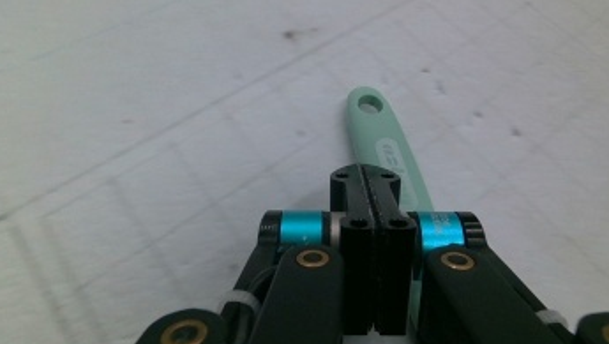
- Which of the surface at (541, 281) and the surface at (322, 244) is at the front, depth-wise?
- The surface at (322, 244)
- How far does the camera sit from the surface at (133, 50)? In inches, please.
- 5 inches
- i need the depth for the surface at (447, 27)
In inches, please.
- 6 inches
